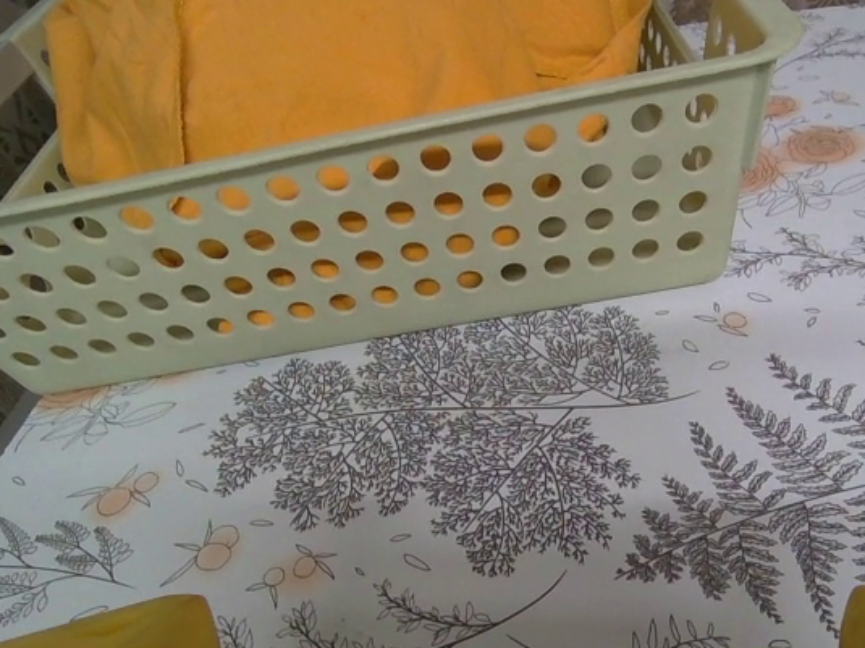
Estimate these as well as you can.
Operator: To get the cloth located at [165, 81] out of the picture by the shortest sideways route, do I slide it right or left?
A) right
B) left
Robot: B)
Operator: Does a rightward nudge carry the cloth located at [165, 81] away from the centre or toward the centre of the image?
A) away from the centre
B) toward the centre
Robot: B)
